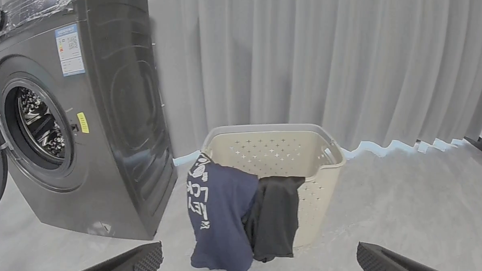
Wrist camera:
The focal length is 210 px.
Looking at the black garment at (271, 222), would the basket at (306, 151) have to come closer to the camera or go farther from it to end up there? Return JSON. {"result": "closer"}
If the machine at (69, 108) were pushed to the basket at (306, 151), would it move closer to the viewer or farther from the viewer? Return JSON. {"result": "farther"}
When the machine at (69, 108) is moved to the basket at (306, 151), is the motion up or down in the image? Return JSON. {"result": "down"}
